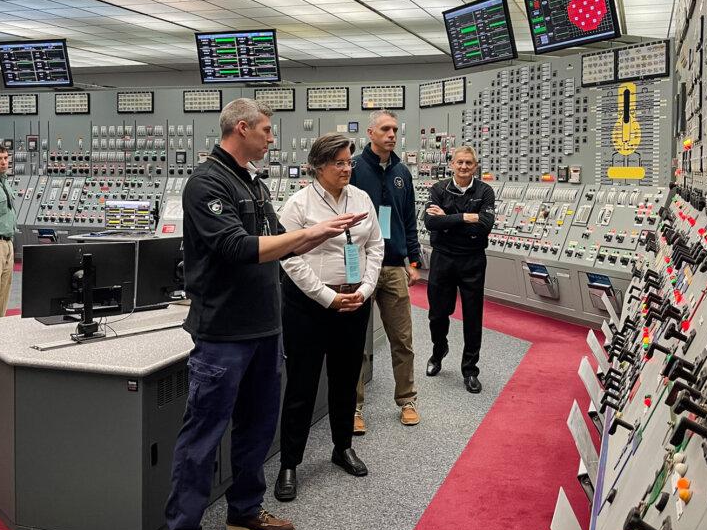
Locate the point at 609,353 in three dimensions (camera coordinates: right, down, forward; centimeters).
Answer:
(132, 46, 379)

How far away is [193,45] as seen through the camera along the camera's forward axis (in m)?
12.0

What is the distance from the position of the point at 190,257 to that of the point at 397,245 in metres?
1.60

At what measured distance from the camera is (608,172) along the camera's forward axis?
6392mm

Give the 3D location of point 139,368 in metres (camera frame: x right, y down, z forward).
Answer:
(-0.74, 0.36, 2.63)

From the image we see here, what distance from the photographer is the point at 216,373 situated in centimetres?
250

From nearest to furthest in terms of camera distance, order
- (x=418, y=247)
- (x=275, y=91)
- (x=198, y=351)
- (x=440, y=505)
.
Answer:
(x=198, y=351) < (x=440, y=505) < (x=418, y=247) < (x=275, y=91)

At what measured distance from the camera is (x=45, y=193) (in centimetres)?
1077

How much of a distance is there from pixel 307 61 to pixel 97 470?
11.7 metres

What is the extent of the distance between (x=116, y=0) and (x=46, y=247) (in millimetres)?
6818

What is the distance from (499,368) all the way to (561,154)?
8.62 ft

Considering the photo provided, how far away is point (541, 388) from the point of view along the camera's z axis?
463cm

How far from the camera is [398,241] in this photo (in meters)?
3.93

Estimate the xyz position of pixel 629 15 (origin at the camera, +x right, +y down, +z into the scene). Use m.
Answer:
(3.68, -3.33, 9.55)

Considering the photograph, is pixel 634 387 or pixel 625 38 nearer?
pixel 634 387

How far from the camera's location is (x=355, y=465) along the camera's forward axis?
3360 mm

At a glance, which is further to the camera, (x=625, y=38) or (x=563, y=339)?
(x=625, y=38)

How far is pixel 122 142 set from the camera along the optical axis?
1060 cm

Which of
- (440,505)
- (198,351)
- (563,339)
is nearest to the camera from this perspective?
(198,351)

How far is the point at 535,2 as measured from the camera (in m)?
6.33

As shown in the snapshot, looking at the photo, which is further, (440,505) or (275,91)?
(275,91)

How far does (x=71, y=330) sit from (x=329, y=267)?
116cm

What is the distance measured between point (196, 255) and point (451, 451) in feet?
5.86
